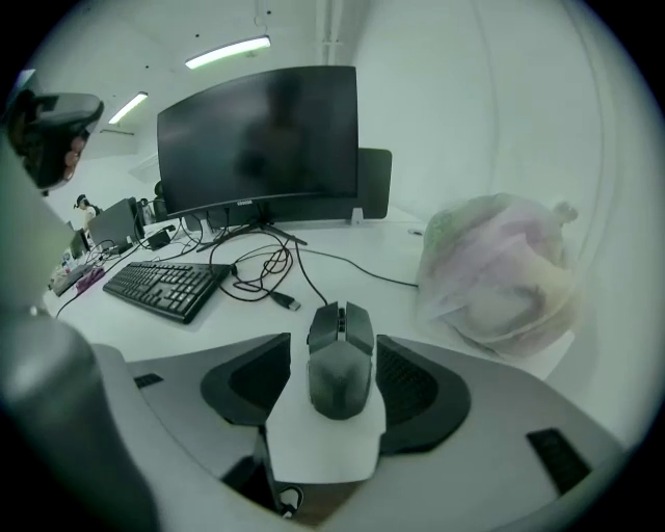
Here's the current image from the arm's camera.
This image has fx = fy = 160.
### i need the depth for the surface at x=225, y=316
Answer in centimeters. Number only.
19.3

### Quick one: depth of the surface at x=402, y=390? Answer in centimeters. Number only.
5.9

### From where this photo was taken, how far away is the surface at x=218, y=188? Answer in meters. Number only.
0.356

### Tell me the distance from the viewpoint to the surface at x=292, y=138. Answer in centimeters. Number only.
32.1

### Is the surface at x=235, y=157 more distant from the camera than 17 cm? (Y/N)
Y

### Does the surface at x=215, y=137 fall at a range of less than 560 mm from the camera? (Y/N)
Y

